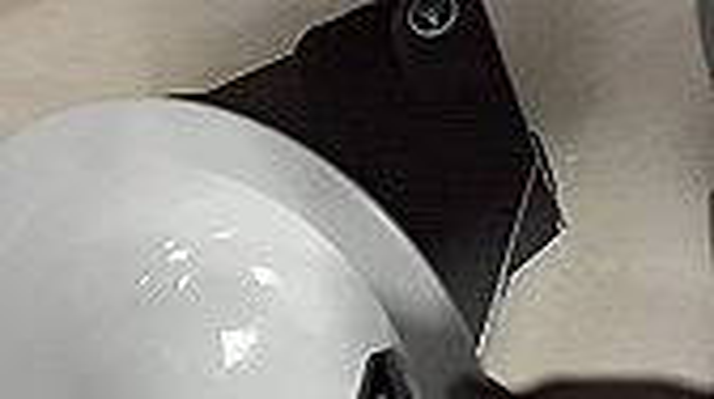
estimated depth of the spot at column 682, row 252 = 57.8 cm.
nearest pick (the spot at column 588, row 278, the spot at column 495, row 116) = The spot at column 495, row 116.
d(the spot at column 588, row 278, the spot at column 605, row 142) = 23.8 cm.
